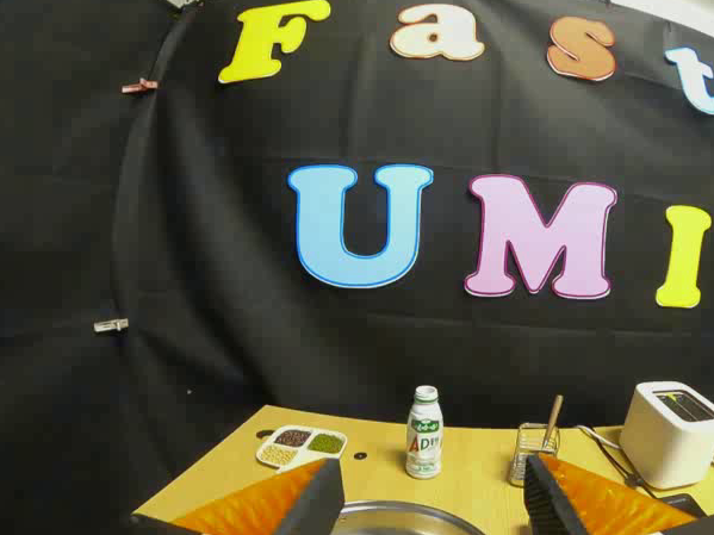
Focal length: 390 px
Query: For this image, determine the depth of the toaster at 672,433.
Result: 15.7 inches.
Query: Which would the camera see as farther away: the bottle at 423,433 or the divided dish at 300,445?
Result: The divided dish.
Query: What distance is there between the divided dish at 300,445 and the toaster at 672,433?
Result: 27.3 inches.
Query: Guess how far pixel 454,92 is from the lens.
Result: 32.3 inches.
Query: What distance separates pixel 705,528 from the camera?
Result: 1.6 inches.
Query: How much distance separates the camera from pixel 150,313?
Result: 35.0 inches.
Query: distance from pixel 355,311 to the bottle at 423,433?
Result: 15.1 inches.
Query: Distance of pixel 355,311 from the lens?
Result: 35.1 inches.
